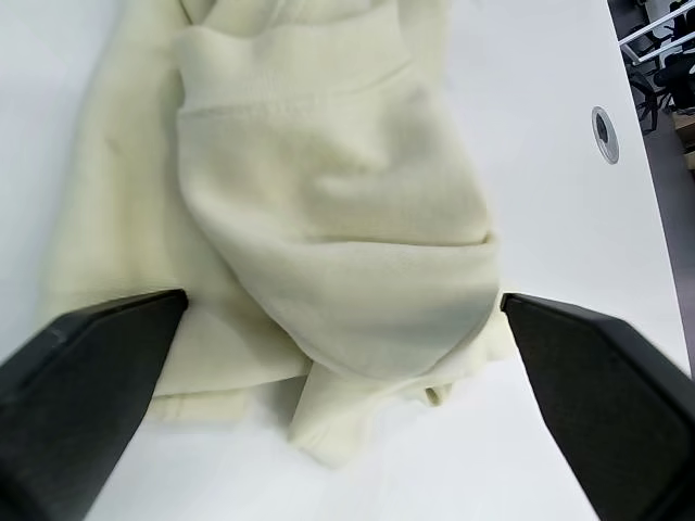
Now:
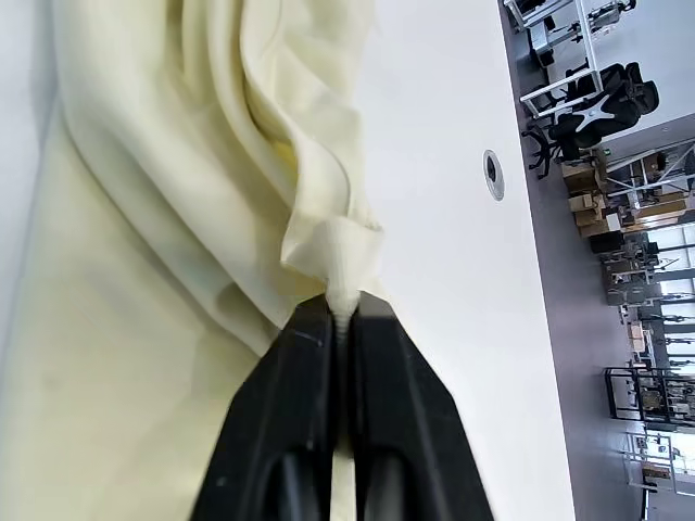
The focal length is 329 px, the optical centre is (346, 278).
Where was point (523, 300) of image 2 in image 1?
[648, 278]
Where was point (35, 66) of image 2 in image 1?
[161, 84]
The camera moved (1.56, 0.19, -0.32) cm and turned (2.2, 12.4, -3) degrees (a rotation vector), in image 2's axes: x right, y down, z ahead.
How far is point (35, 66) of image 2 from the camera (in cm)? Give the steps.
In image 1: (161, 84)
Lens distortion: too large to triangulate
Depth by eye ≈ 9.5 cm
